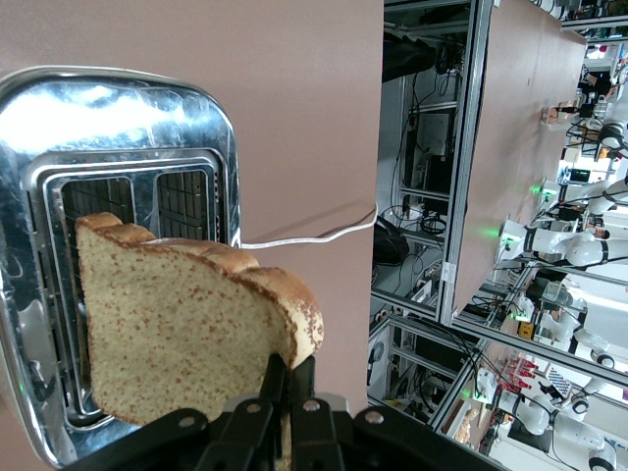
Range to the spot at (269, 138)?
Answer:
0.530 meters
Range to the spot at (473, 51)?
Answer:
1.141 meters
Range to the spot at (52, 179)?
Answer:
0.183 meters
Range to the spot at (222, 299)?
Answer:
0.167 meters
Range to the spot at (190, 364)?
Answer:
0.183 meters
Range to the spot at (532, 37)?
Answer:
1.515 meters
